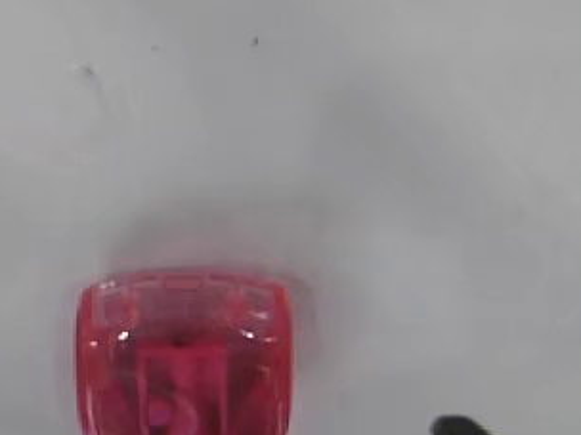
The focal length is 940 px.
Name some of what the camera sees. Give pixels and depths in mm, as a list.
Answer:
- tabletop (520,81): 161 mm
- sharpener (182,386): 155 mm

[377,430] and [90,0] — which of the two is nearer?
[90,0]

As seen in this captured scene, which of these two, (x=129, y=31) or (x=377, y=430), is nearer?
(x=129, y=31)

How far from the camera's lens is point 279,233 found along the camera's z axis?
16.6 centimetres

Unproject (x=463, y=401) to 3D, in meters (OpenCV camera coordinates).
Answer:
(0.032, 0.034, 0.176)

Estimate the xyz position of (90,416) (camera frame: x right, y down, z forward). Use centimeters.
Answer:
(-3.4, 3.4, 15.5)

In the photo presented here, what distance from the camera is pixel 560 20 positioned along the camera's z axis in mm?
159

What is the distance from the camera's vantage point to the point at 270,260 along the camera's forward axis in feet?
0.547

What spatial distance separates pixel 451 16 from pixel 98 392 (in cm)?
8.5

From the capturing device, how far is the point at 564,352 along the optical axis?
6.88 inches

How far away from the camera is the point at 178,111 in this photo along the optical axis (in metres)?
0.159

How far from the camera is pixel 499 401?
0.580 ft

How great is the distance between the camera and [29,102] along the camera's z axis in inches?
6.18

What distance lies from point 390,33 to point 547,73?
0.089 feet

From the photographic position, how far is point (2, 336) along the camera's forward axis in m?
0.167

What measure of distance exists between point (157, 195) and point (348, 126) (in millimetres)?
35

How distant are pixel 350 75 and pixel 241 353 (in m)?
0.050
